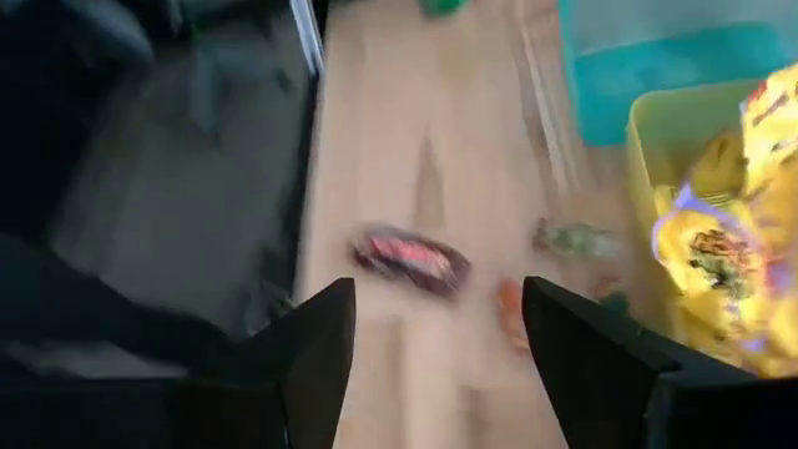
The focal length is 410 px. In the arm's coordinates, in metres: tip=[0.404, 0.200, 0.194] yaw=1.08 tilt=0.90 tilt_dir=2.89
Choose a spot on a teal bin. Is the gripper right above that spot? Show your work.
Teal bin: pixel (644, 45)
Where the gripper would land: (504, 387)
Gap right in the picture ≈ 0.158 m
Gap up in the picture ≈ 0.287 m
Picture right, in the arm's axes = (cos(yaw), sin(yaw)) = (cos(1.08), sin(1.08)) = (0.471, 0.882)
Picture up, in the arm's axes = (-sin(yaw), cos(yaw)) = (-0.882, 0.471)
Move = gap right × picture right + gap up × picture up = 0.158 × (0.471, 0.882) + 0.287 × (-0.882, 0.471) = (-0.179, 0.275) m
New position = tip + move = (0.404, 0.200) + (-0.179, 0.275) = (0.225, 0.475) m
Distance to move = √((-0.179)² + 0.275²) = 0.328 m
Lined up (within 0.02 m)? 0.328 ≥ 0.02, so no
